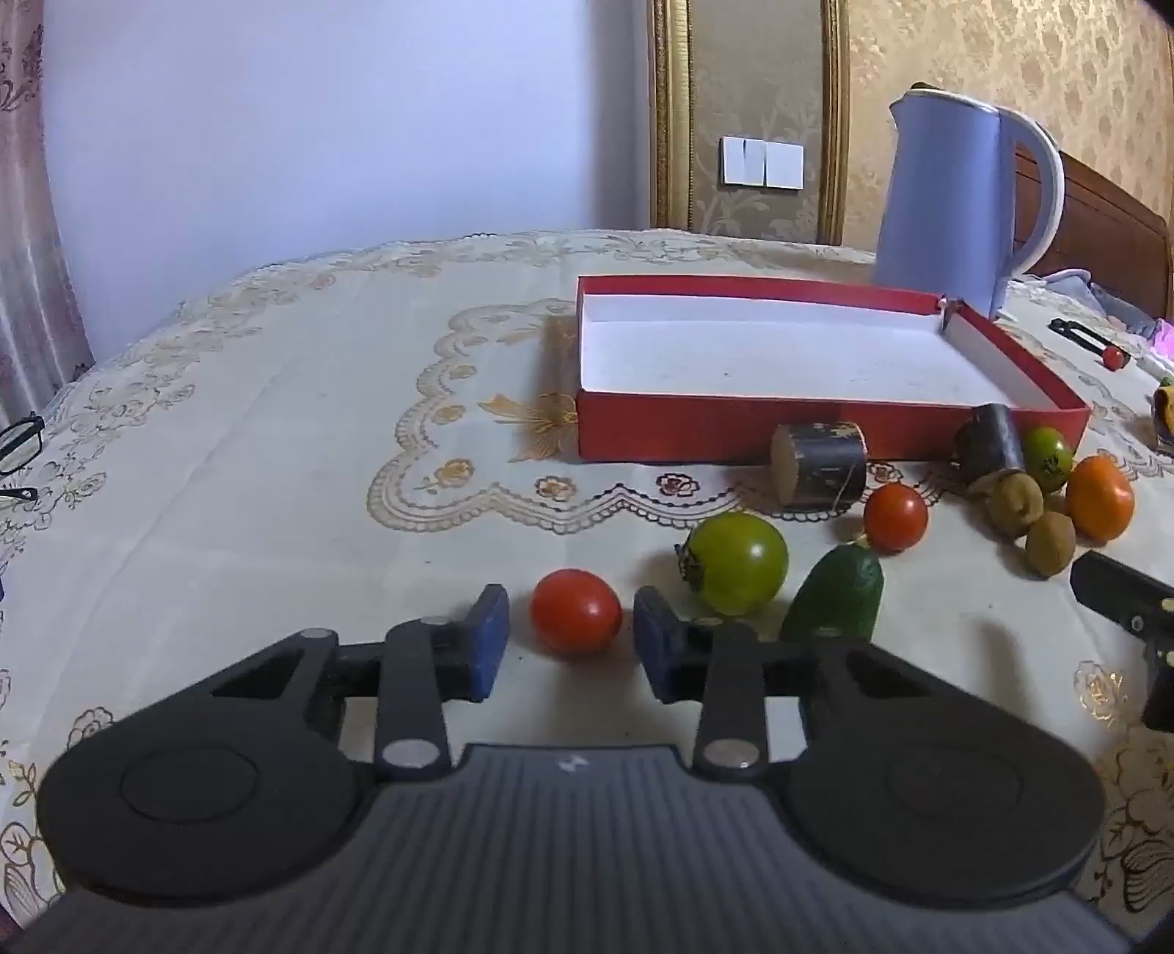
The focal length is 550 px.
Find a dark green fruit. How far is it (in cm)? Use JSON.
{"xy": [837, 601], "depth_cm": 14.3}
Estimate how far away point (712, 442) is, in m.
0.234
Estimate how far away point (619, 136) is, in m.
0.877
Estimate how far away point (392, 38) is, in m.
0.702
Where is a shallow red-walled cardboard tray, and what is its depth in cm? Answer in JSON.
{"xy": [690, 365], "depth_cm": 32.2}
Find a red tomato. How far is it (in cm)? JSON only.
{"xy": [577, 614], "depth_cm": 14.8}
